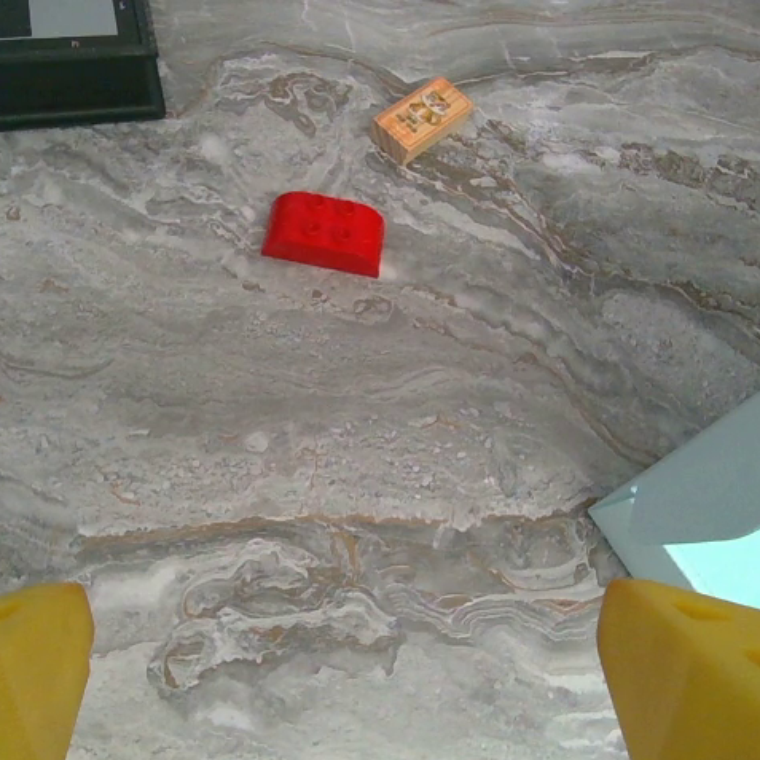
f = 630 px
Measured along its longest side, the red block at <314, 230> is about 6.0 centimetres.
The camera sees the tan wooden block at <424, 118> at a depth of 36.6 centimetres.
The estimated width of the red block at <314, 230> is 3.6 centimetres.
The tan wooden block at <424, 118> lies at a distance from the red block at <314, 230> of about 11.0 centimetres.
